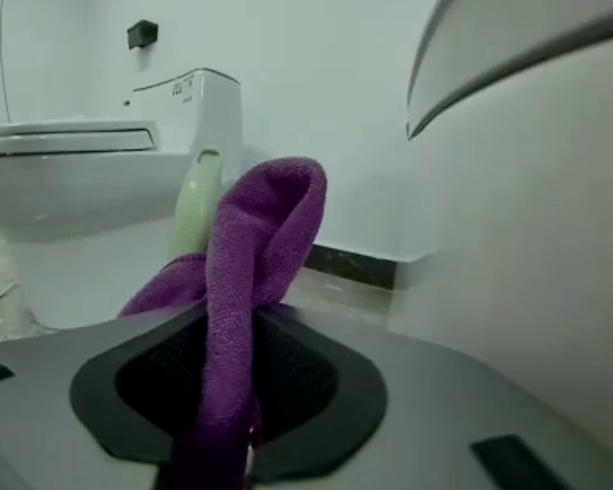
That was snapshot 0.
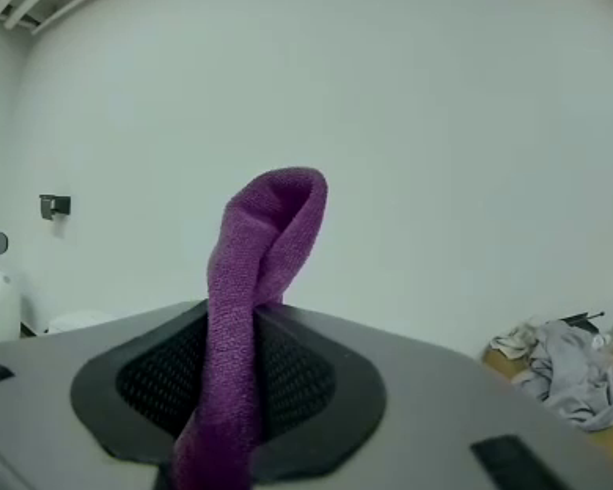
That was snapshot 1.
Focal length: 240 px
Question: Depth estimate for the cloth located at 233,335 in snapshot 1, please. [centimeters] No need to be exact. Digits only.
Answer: 9

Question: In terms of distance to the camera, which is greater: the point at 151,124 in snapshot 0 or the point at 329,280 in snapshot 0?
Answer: point at 329,280 in snapshot 0

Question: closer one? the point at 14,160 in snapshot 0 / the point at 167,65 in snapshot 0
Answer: point at 14,160 in snapshot 0

